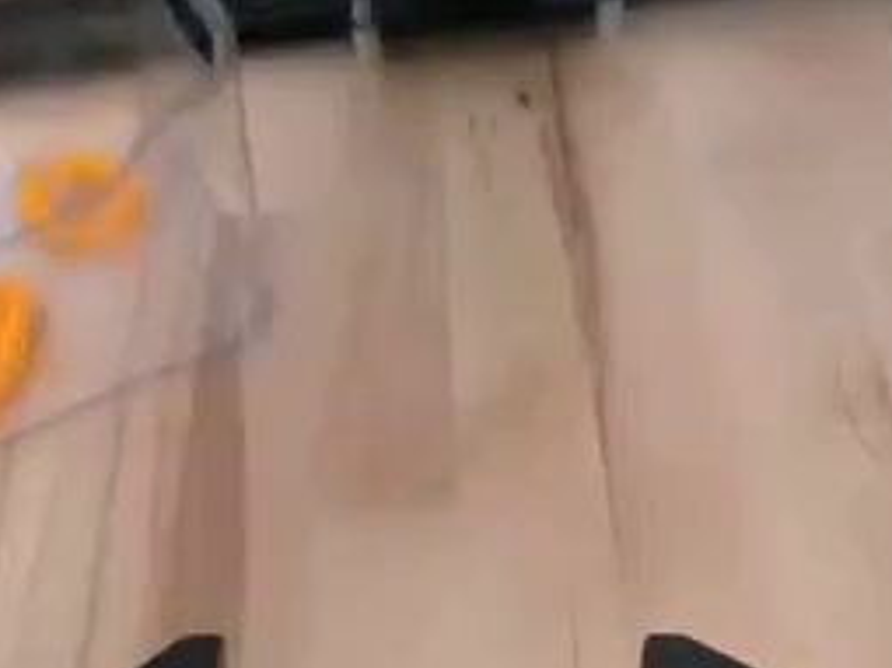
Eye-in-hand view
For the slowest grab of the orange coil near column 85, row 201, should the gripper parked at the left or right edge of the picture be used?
right
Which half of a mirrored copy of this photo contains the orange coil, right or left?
right
